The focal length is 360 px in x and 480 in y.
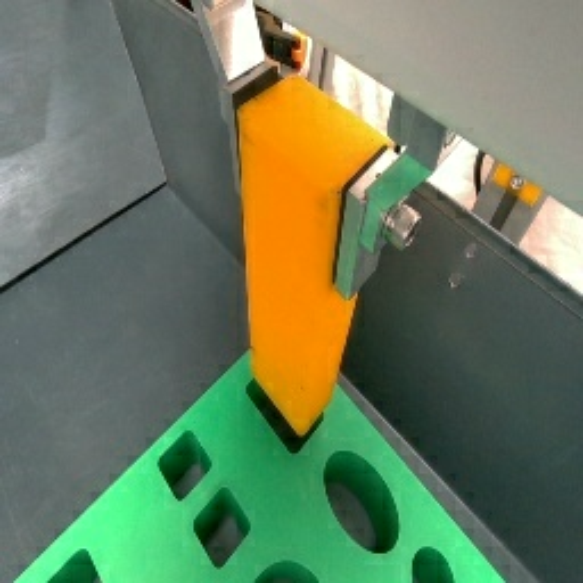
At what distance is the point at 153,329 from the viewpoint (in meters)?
0.340

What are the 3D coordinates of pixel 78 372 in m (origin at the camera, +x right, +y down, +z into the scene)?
(-0.182, 0.054, 0.311)

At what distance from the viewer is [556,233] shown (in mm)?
301

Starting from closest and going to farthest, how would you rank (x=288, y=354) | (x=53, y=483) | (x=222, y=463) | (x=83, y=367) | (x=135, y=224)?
(x=288, y=354), (x=222, y=463), (x=53, y=483), (x=83, y=367), (x=135, y=224)

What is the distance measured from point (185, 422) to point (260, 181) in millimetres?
160

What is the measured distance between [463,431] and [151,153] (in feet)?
1.299

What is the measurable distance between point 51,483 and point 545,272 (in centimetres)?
35.9

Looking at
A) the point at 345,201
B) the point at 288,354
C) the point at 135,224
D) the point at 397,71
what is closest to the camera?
the point at 397,71

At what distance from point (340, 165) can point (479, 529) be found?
0.271 metres

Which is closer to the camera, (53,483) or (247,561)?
(247,561)

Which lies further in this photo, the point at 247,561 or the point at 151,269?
the point at 151,269

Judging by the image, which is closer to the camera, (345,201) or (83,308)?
(345,201)

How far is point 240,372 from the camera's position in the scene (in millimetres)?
271

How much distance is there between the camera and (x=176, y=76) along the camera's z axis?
376mm

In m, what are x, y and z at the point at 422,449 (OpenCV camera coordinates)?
(0.117, 0.101, 0.300)

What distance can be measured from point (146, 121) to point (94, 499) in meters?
0.317

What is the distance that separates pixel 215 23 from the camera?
0.122m

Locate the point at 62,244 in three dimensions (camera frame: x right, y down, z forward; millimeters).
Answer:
(-233, -37, 370)

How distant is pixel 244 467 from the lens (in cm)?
23.7

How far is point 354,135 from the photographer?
12.6 cm

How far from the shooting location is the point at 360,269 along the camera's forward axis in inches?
5.24

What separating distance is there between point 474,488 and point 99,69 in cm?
48.7

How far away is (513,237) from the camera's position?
0.271 m
